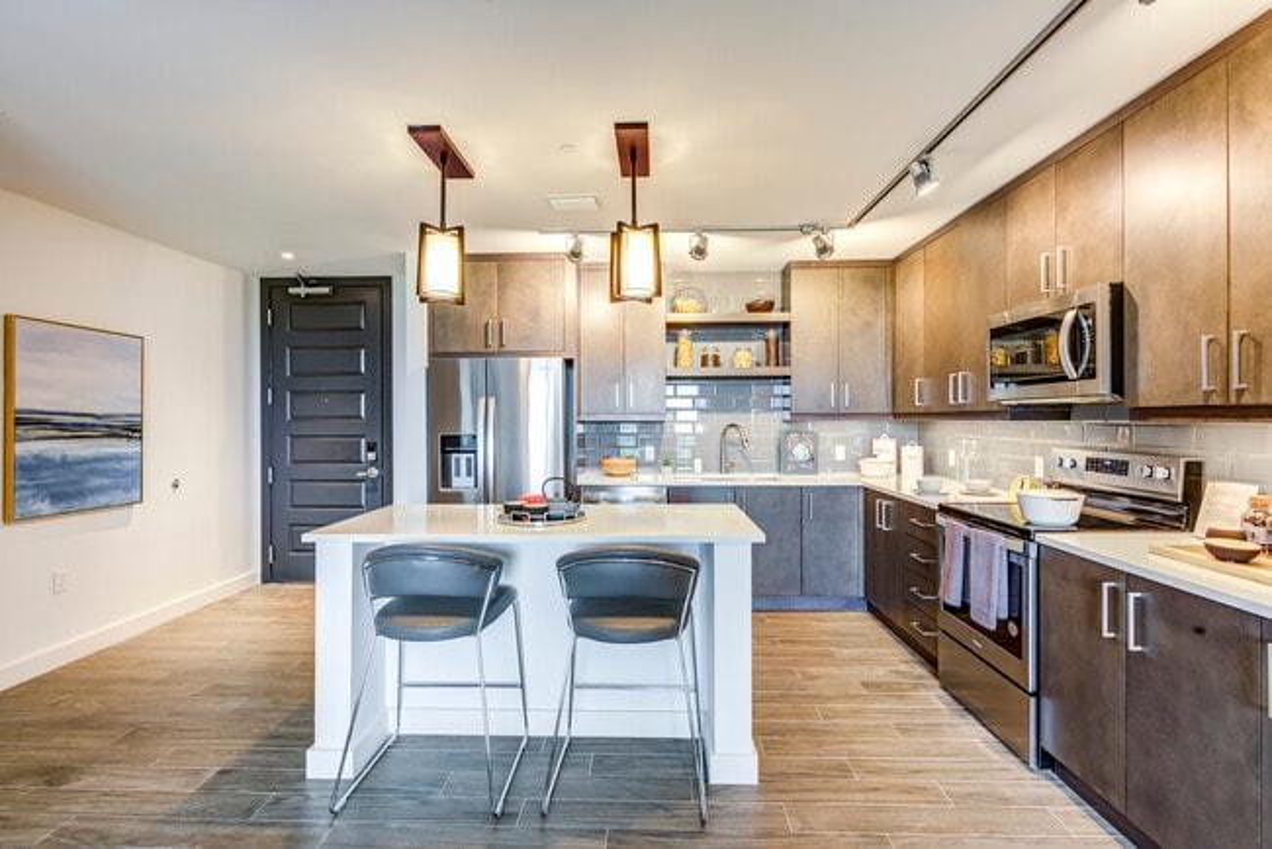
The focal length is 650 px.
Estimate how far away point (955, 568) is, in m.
2.94
